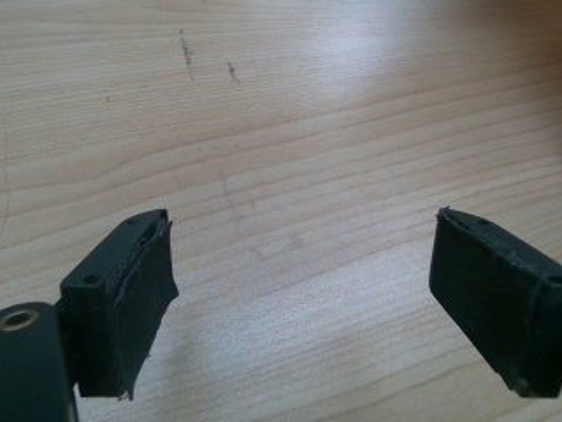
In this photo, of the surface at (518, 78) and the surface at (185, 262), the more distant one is the surface at (518, 78).
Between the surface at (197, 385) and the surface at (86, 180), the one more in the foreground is the surface at (197, 385).
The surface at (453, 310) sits 4 in from the camera.
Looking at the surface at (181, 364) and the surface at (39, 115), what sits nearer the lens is the surface at (181, 364).
